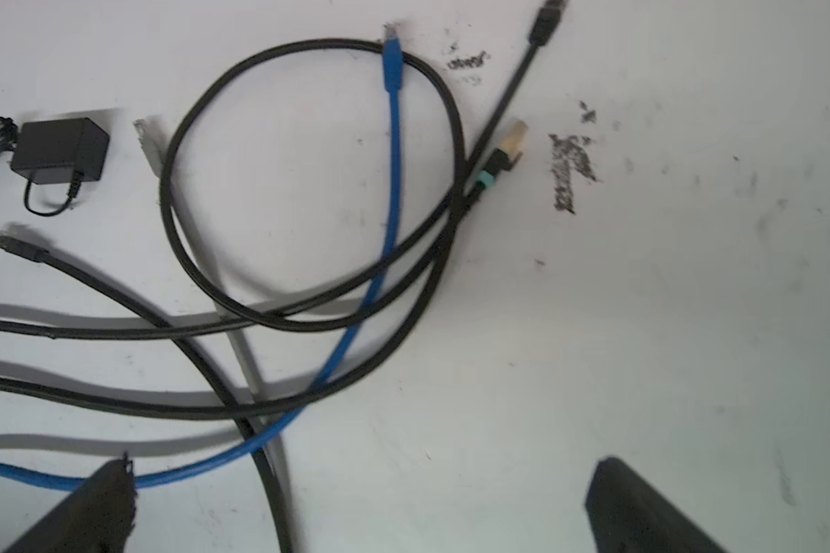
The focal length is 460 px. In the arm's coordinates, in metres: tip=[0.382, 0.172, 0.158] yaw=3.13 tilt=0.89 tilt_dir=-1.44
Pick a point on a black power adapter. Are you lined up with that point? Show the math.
Black power adapter: pixel (61, 148)
Where the gripper would land if it went straight down: (410, 453)
Offset right in the image ≈ -0.217 m
Offset up in the image ≈ 0.167 m
Image right, in the arm's axes = (cos(yaw), sin(yaw)) = (cos(3.13), sin(3.13)) = (-1.000, 0.012)
Image up, in the arm's axes = (-sin(yaw), cos(yaw)) = (-0.012, -1.000)
Move = offset right × image right + offset up × image up = -0.217 × (-1.000, 0.012) + 0.167 × (-0.012, -1.000) = (0.215, -0.170) m
Goal = tip + move = (0.382, 0.172) + (0.215, -0.170) = (0.597, 0.002) m
Length of the move = √(0.215² + (-0.170)²) = 0.274 m
Lined up (within 0.02 m)? 0.274 ≥ 0.02, so no
